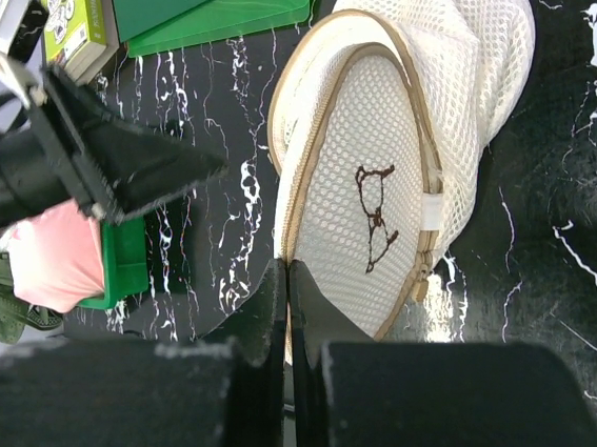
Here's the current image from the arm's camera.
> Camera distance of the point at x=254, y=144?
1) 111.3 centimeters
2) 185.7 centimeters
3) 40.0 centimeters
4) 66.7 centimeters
3) 40.0 centimeters
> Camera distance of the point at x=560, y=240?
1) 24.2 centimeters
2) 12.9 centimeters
1) 24.2 centimeters
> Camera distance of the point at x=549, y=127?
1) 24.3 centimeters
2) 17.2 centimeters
1) 24.3 centimeters
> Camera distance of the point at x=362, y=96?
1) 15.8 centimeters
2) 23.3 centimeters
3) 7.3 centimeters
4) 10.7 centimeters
1) 15.8 centimeters
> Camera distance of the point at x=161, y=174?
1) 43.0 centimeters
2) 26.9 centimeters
2) 26.9 centimeters
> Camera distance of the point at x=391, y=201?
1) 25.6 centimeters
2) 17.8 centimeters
2) 17.8 centimeters
